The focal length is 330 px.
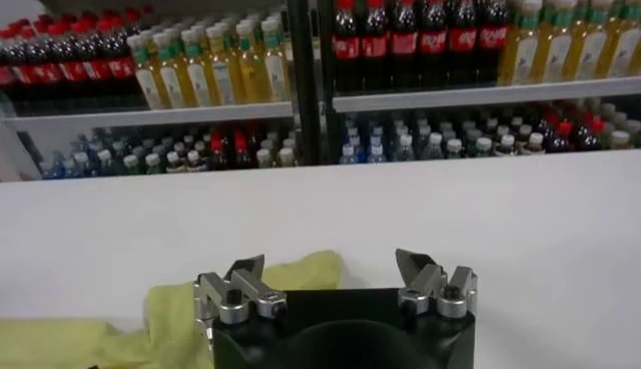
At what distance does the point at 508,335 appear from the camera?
0.719 feet

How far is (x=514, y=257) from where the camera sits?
0.27 m

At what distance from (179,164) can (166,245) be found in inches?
30.10

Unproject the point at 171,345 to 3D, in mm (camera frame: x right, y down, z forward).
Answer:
(-108, 111, 234)

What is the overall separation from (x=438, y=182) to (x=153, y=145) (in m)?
1.05

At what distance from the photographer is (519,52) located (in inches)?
31.74

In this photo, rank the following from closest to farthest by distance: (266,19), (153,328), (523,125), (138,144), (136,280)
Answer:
(153,328)
(136,280)
(266,19)
(523,125)
(138,144)

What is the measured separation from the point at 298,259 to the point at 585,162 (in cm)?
34.9

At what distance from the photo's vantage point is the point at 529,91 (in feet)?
2.71

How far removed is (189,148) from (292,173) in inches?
31.01

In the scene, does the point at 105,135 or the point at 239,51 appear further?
the point at 105,135

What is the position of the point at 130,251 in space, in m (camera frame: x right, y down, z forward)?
(-0.189, 0.061, 0.322)

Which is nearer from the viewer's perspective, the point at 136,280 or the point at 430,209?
the point at 136,280

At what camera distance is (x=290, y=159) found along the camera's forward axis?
989mm

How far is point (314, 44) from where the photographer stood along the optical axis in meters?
0.75

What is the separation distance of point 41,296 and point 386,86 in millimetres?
812

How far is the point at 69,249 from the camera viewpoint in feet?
1.09

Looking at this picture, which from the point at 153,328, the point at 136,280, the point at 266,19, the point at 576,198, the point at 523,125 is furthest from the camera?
the point at 523,125

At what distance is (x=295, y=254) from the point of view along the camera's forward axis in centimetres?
29.9

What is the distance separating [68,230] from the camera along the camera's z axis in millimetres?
360

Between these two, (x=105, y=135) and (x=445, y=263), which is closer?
(x=445, y=263)

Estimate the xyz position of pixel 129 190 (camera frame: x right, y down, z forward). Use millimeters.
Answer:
(-245, 2, 416)

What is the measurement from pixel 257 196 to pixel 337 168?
0.10 meters
